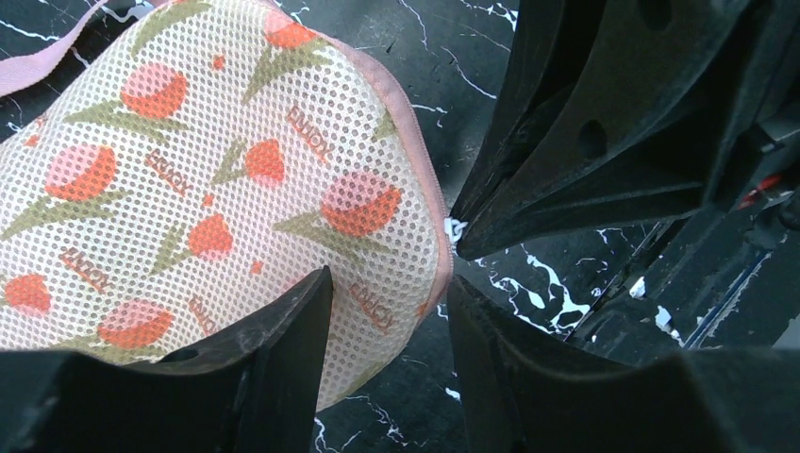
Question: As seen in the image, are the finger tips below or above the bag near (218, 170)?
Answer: Below.

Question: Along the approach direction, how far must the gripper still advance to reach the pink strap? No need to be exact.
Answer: 4 inches.

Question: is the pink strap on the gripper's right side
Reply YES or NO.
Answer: NO.

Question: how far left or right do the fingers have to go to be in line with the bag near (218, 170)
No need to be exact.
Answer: 3 inches left.

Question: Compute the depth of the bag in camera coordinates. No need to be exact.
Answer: 6 inches.

